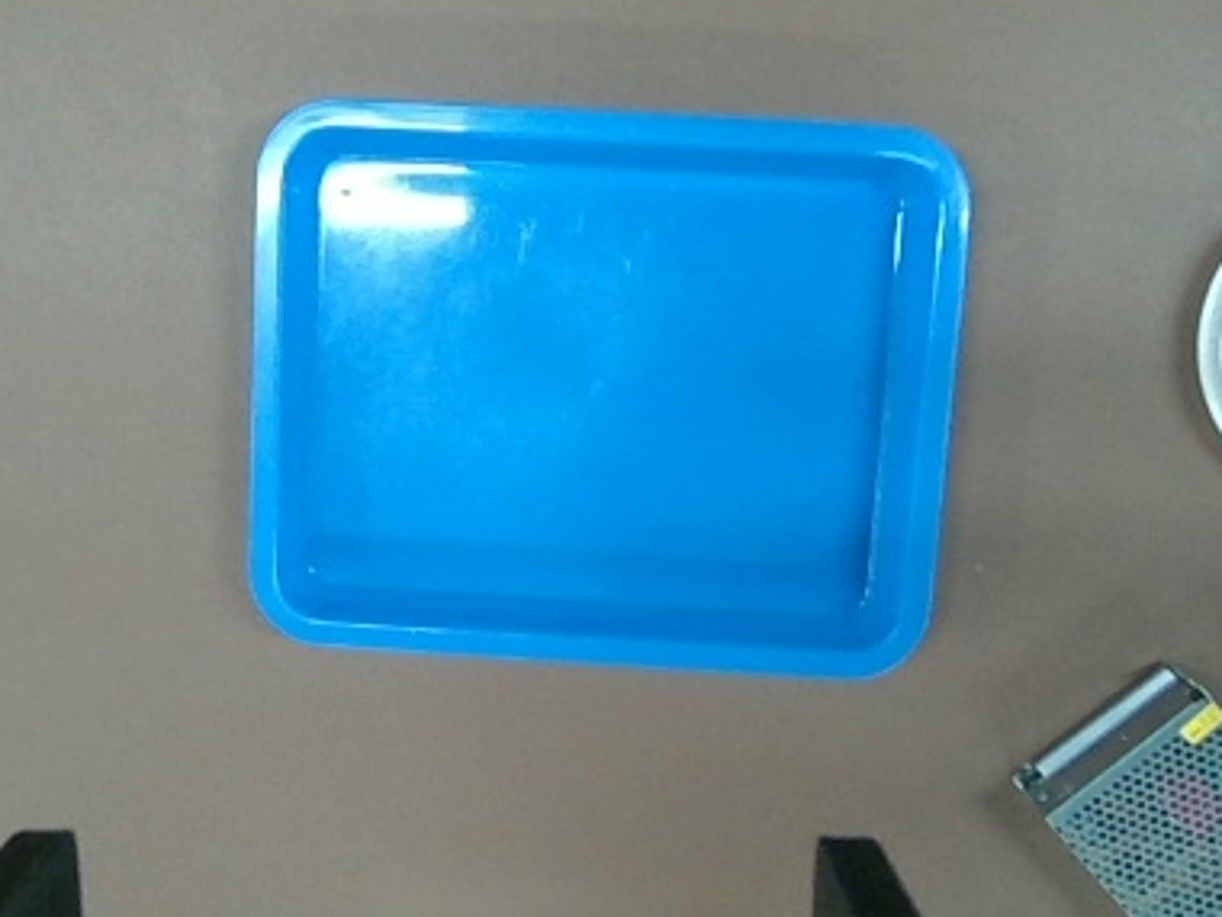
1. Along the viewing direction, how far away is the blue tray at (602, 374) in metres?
0.622 m
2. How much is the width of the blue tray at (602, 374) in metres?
0.336 m
